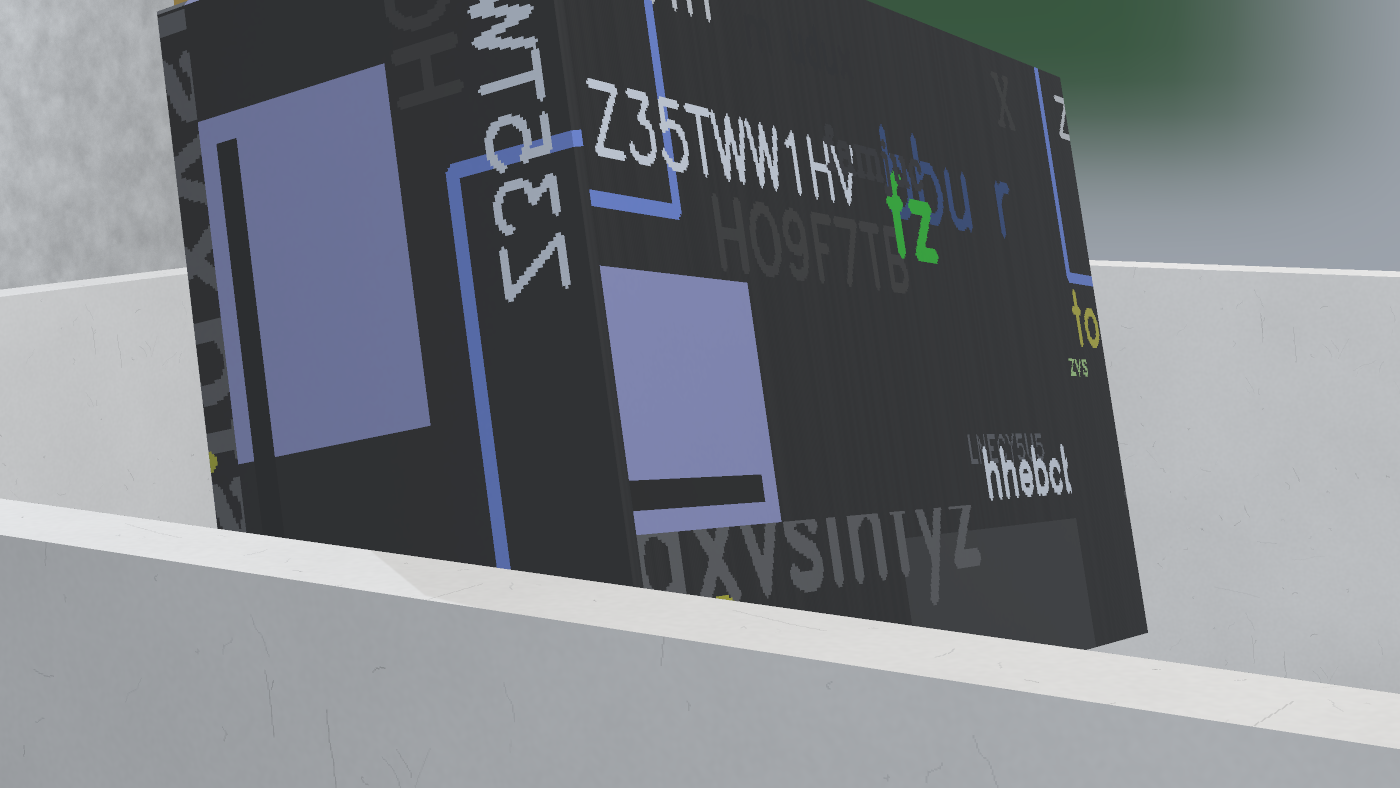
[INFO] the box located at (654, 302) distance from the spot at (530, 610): 8.3 cm
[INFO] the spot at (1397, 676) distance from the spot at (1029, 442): 12.8 cm
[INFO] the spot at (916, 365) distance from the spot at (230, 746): 14.6 cm
